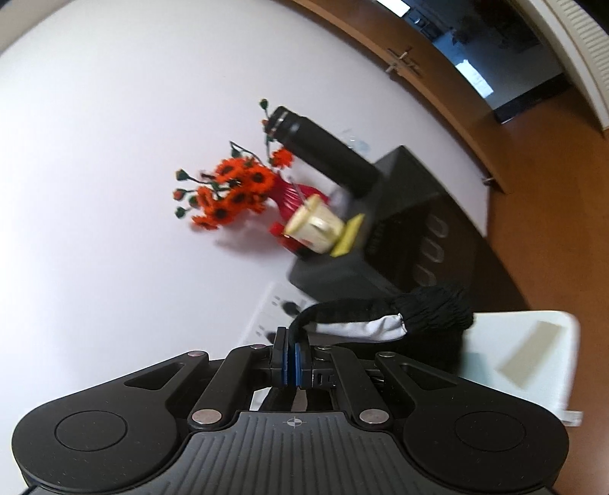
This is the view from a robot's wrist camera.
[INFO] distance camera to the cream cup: 19 inches.
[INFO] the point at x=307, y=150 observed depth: 20 inches.
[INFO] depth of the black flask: 20 inches.
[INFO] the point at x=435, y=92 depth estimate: 39 inches.
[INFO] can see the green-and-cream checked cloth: False.
